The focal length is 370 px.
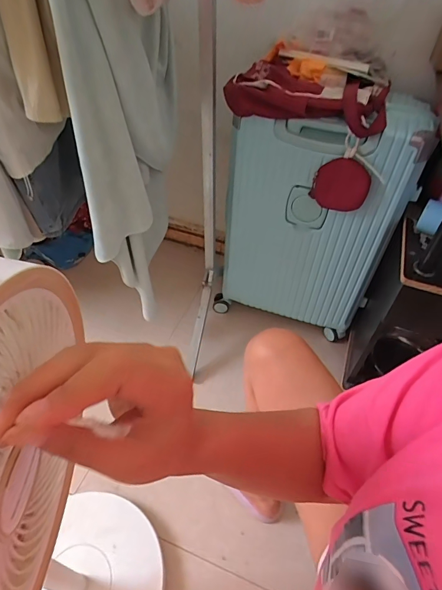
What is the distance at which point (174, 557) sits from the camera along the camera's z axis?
0.77 m

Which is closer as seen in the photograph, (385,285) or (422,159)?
(422,159)

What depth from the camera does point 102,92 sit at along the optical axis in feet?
2.02

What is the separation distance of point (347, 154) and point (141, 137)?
426 millimetres

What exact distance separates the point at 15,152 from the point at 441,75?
892 millimetres

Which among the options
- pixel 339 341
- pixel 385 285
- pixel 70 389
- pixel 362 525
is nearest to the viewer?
pixel 70 389

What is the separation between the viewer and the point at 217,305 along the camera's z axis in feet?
4.08

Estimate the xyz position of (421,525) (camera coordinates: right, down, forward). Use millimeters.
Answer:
(111, 128, 204)

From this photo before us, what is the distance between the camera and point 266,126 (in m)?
0.78

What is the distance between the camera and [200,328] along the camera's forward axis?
1.09m

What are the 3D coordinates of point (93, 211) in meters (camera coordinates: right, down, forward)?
(-0.261, -0.171, 0.751)

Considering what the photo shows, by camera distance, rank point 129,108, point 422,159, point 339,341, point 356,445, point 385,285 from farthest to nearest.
point 339,341 > point 385,285 > point 422,159 > point 129,108 > point 356,445

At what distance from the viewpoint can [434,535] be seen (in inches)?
7.72

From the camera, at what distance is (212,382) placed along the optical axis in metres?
1.08

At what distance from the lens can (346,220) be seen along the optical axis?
86.6 cm

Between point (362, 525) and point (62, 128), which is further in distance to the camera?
point (62, 128)

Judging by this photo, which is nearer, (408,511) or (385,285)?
(408,511)

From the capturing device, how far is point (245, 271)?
3.580 feet

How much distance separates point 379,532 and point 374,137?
70.1 cm

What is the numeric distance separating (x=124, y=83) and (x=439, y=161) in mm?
732

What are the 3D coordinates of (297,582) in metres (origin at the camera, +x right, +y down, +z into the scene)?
(0.158, 0.595, 0.761)

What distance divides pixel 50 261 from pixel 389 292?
116.9 centimetres

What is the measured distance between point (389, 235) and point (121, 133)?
2.113 ft
